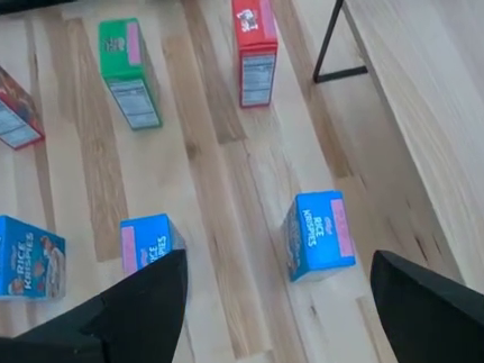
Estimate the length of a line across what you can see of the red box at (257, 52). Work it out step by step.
Real span ≈ 4.3 cm
Opposite edges: (237, 54), (277, 51)
Apparent span = √((277 - 237)² + (54 - 51)²) = 40 px
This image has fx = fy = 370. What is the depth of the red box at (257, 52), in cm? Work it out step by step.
Distance = focal length × real span / apparent span = 370 × 4.3 / 40 = 39.8 cm
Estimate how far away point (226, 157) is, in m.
0.483
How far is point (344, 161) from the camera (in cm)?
48.6
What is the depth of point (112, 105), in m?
0.502
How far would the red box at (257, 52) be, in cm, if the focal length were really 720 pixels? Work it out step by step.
Distance = focal length × real span / apparent span = 720 × 4.3 / 40 = 77.4 cm
